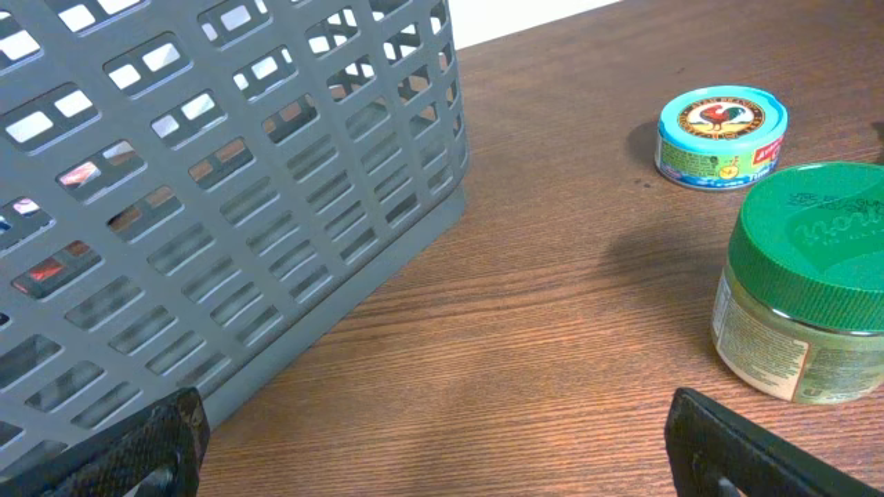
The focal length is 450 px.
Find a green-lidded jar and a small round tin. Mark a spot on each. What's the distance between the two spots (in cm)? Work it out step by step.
Green-lidded jar: pixel (799, 303), depth ≈ 15.6 cm
Small round tin: pixel (723, 122), depth ≈ 28.9 cm
Gap in the image plane ≈ 11.7 cm
Depth gap = 28.9 - 15.6 = 13.3 cm
Distance = √(gap in the image plane² + depth gap²) = √(11.7² + 13.3²) = 17.7 cm
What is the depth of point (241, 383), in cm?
26.9
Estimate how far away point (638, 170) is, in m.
0.33
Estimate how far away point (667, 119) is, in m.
0.30
